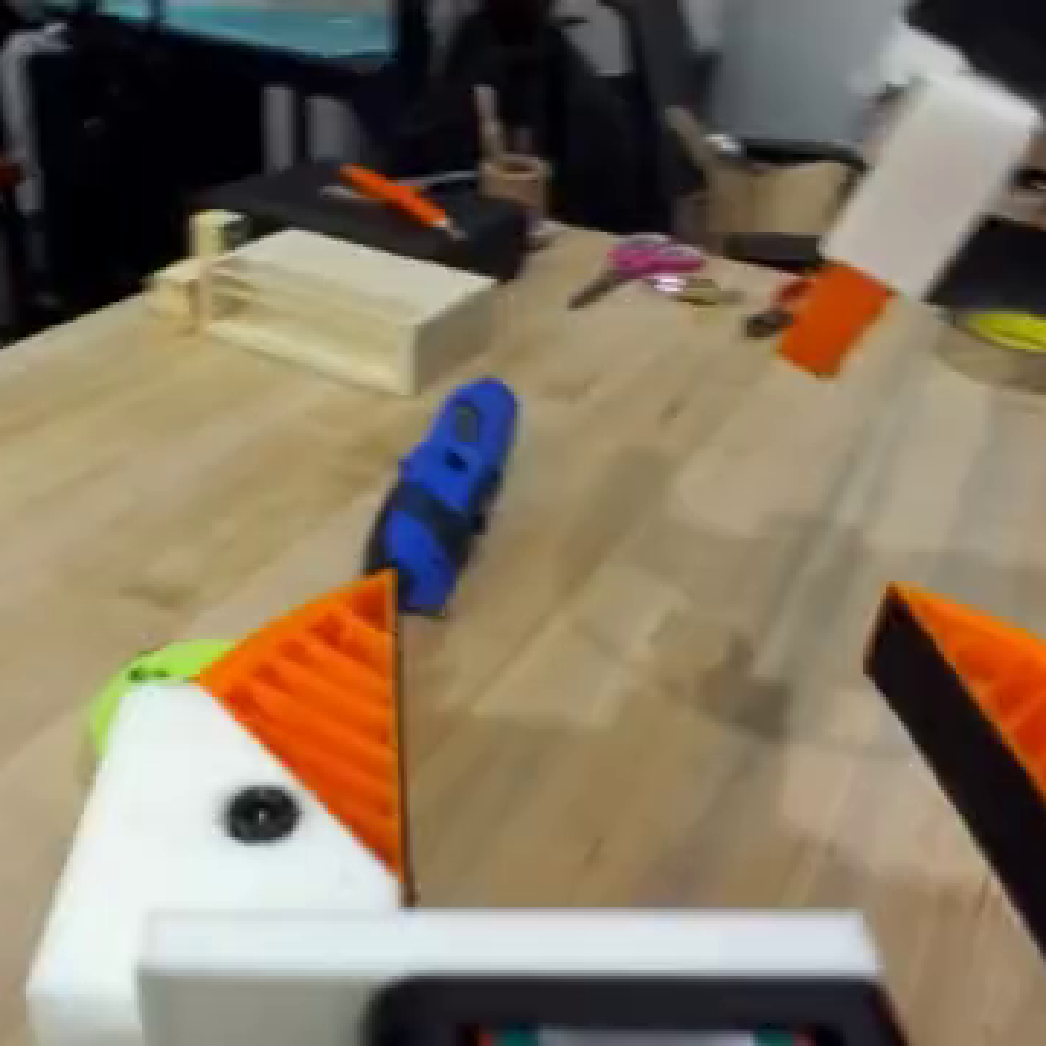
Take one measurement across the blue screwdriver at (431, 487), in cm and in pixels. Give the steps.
True size ≈ 5.0 cm
Opposite edges: (399, 474), (487, 511)
Apparent size = √((487 - 399)² + (511 - 474)²) = 95 px
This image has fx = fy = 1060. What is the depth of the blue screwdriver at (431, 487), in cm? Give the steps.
Depth = focal length · true size / apparent size = 1060 · 5.0 / 95 = 55.8 cm
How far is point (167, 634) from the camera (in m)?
0.49
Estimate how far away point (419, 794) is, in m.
0.41
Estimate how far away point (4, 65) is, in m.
2.55
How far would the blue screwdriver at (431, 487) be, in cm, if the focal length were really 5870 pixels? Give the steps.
Depth = focal length · true size / apparent size = 5870 · 5.0 / 95 = 308.9 cm
